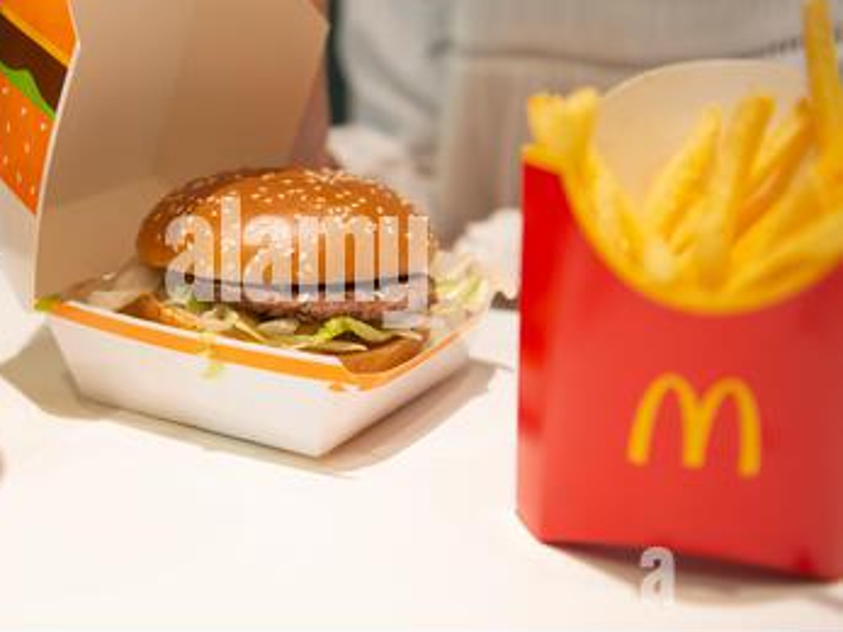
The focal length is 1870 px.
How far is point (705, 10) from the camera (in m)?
0.81
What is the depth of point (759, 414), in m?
0.51
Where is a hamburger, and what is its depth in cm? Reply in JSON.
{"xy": [292, 266], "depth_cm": 61.7}
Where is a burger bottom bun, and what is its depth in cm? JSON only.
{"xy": [348, 360], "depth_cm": 61.0}
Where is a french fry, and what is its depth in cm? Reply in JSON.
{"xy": [730, 188], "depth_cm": 50.0}
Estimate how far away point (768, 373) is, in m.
0.51
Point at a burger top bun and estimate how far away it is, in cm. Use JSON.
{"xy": [285, 224], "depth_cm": 62.3}
